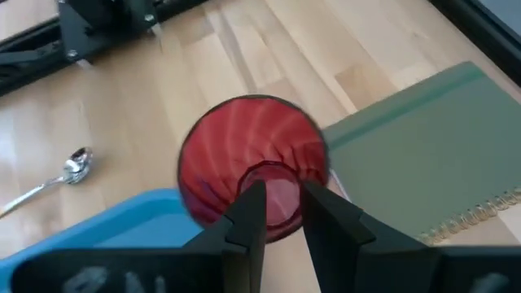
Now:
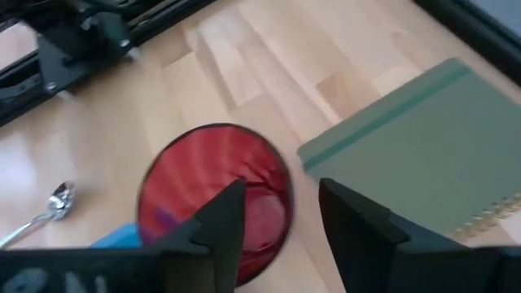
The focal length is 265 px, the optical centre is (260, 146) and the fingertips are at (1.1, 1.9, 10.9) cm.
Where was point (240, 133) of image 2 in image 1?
[277, 106]
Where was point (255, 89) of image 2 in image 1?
[276, 74]
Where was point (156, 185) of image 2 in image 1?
[193, 152]
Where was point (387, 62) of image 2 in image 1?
[405, 59]
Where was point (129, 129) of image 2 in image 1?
[148, 103]
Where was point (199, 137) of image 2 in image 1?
[238, 106]
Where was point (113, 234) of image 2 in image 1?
[130, 201]
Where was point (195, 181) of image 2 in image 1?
[225, 153]
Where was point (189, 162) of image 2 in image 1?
[224, 132]
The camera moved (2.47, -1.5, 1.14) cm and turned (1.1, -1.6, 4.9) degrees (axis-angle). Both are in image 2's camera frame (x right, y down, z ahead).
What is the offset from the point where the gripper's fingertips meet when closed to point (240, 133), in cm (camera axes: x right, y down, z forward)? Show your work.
Match in image 1: (277, 106)
Lens distortion: small
Without the rotation = (277, 106) rotated by (-1.1, 1.6, -4.9) degrees = (281, 109)
Shift in x = 281 - 240 = 41 px
Pixels from centre = 281 - 260 = 21 px
Depth = (focal length * move right - pixels from centre * move ahead) / shift = (265 * 2.47 - 21 * 1.14) / 41 = (654.55 - 23.94) / 41 = 630.61 / 41 = 15.4 cm
Right of the camera = (x - centre x) * depth / focal length = (240 - 260) * 15.4 / 265 = -1.2 cm
Down from the camera = (y - centre y) * depth / focal length = (133 - 146) * 15.4 / 265 = -0.8 cm
From the fingertips = (right, down, depth) - fingertips = (-1.2, -0.8, 15.4) - (1.1, 1.9, 10.9) = (-2.3, -2.7, 4.5) cm
Between the fingers? no
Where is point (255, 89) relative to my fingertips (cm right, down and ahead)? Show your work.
Match in image 1: (276, 74)
Lens distortion: small
Without the rotation = (276, 74) rotated by (-1.1, 1.6, -4.9) degrees = (277, 78)
Shift in x = 277 - 255 = 22 px
Pixels from centre = 277 - 260 = 17 px
Depth = (focal length * move right - pixels from centre * move ahead) / shift = (265 * 2.47 - 17 * 1.14) / 22 = (654.55 - 19.38) / 22 = 635.17 / 22 = 28.9 cm
Right of the camera = (x - centre x) * depth / focal length = (255 - 260) * 28.9 / 265 = -0.5 cm
Down from the camera = (y - centre y) * depth / focal length = (89 - 146) * 28.9 / 265 = -6.2 cm
From the fingertips = (right, down, depth) - fingertips = (-0.5, -6.2, 28.9) - (1.1, 1.9, 10.9) = (-1.6, -8.1, 18.0) cm
Between the fingers? no
